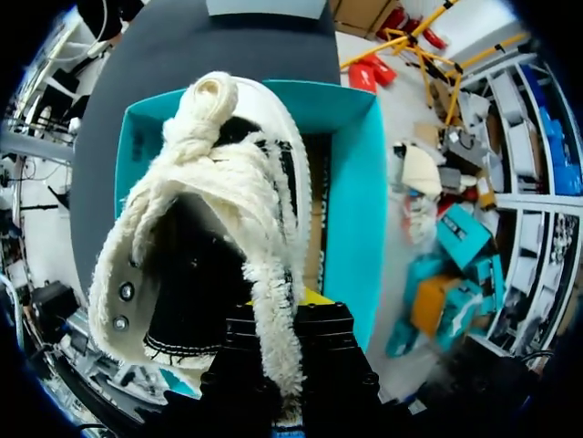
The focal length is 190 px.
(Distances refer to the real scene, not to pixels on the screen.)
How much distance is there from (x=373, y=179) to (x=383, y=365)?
6.451 feet

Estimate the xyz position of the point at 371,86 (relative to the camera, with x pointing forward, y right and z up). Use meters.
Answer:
(0.964, 0.517, 0.841)

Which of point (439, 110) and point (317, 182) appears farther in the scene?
point (439, 110)

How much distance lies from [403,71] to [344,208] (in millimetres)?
1736

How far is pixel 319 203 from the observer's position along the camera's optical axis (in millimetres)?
319

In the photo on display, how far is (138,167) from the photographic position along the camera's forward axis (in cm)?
17.7

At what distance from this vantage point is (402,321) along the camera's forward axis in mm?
1171

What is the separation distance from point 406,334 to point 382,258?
150.1 cm

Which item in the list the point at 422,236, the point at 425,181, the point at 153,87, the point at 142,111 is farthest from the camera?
the point at 422,236

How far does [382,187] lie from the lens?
179 millimetres

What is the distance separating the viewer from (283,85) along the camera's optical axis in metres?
0.16

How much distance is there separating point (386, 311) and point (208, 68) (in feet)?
5.29

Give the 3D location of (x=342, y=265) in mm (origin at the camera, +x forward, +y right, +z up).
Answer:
(255, 70, -67)

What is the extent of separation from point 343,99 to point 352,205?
128 millimetres

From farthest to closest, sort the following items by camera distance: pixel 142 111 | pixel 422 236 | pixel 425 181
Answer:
pixel 422 236 → pixel 425 181 → pixel 142 111

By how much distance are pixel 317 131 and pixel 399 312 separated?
150.5cm

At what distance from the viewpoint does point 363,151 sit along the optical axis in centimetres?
20.7

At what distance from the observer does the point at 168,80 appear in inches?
10.62

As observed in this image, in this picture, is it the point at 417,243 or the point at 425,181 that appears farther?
the point at 417,243

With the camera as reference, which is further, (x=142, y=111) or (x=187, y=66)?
(x=187, y=66)

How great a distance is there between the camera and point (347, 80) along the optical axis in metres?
1.04

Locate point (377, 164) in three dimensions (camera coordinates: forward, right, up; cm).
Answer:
(18.4, 9.1, 5.4)

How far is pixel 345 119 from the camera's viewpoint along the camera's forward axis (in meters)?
0.23
